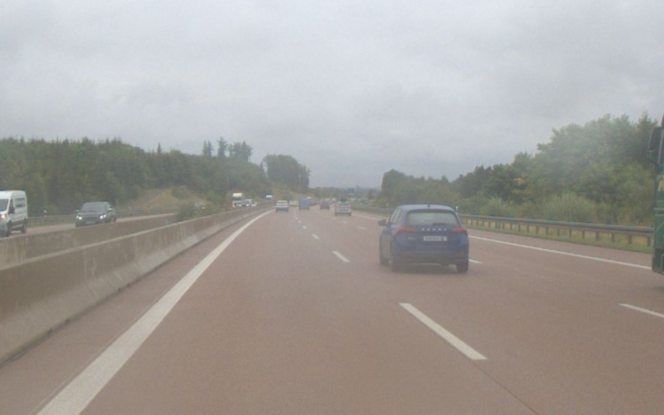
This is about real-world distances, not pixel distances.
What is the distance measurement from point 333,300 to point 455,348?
605 centimetres

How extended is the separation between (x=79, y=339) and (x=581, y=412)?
6.31 metres

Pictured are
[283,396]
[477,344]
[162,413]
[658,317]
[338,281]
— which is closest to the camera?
[162,413]

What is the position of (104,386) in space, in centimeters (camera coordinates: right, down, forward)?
(-191, 143, 923)

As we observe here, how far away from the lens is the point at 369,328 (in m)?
13.8

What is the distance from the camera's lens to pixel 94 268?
1647 cm

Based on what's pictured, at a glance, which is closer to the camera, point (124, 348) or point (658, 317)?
point (124, 348)

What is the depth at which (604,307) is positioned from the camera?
55.6 ft

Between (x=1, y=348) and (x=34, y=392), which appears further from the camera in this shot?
(x=1, y=348)

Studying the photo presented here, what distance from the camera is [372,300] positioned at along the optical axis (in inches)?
700

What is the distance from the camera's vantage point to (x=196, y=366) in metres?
10.4

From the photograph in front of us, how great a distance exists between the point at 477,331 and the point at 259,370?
4254mm

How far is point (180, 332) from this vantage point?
13083mm

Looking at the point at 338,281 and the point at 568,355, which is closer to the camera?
the point at 568,355

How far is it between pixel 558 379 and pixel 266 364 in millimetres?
2705

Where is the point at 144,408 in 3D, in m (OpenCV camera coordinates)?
(-1.40, 1.42, 8.20)

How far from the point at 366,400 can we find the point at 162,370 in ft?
7.33

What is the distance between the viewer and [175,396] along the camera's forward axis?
8.78 m

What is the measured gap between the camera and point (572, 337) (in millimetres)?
13106

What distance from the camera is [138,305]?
16336 millimetres

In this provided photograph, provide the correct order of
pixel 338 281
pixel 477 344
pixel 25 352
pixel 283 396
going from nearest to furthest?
pixel 283 396 → pixel 25 352 → pixel 477 344 → pixel 338 281

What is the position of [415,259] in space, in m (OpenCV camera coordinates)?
(1.73, 1.02, 22.99)

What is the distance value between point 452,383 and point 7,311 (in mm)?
4471
